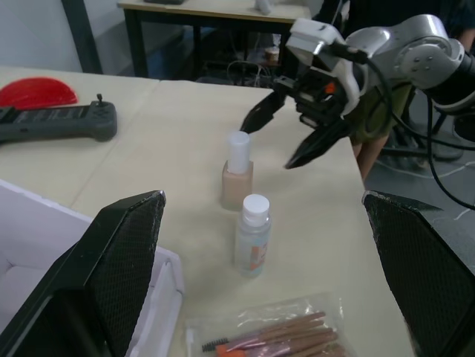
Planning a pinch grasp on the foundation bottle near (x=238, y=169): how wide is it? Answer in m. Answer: 0.036
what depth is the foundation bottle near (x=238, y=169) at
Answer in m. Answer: 0.343
